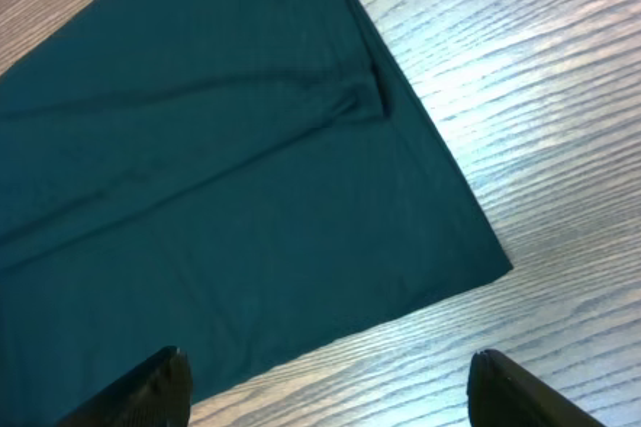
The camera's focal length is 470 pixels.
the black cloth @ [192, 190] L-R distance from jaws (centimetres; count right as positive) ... -10.4
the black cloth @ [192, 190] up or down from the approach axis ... down
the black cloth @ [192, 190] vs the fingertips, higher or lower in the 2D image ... higher
